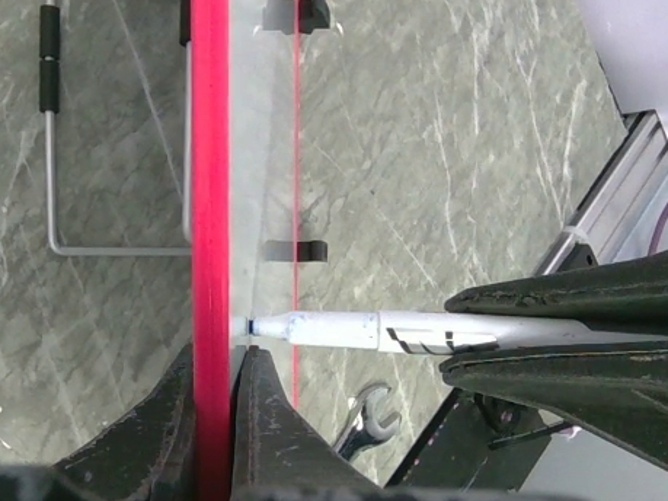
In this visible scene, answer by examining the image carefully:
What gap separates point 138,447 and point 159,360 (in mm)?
291

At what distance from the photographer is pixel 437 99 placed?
1.673 ft

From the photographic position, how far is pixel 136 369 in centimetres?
35.2

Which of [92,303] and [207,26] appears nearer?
[207,26]

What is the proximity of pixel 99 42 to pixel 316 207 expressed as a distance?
0.568ft

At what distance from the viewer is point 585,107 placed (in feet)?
2.100

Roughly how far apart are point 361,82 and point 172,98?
151 mm

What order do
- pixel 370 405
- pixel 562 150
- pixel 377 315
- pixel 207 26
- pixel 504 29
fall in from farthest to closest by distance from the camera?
pixel 562 150 > pixel 504 29 > pixel 370 405 > pixel 377 315 > pixel 207 26

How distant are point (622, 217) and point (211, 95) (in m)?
0.656

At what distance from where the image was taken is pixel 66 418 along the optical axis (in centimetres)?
32.5

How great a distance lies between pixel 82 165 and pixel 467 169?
0.317m

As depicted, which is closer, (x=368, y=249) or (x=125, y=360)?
(x=125, y=360)

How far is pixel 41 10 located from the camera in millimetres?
317

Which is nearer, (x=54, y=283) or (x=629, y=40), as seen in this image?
(x=54, y=283)

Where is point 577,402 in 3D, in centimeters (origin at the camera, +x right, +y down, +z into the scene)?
(5.6, 3.6, 15.3)

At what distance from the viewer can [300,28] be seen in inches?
16.38

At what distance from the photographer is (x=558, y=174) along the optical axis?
2.010 ft

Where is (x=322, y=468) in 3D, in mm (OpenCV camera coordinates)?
(-2, 28, 79)

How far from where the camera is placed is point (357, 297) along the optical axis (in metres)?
0.458

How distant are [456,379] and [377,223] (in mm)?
326

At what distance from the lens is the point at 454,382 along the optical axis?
15.1 cm

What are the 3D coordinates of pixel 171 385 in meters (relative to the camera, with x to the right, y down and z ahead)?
(-0.030, 0.024, 0.110)

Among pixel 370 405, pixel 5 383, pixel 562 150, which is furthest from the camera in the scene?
pixel 562 150
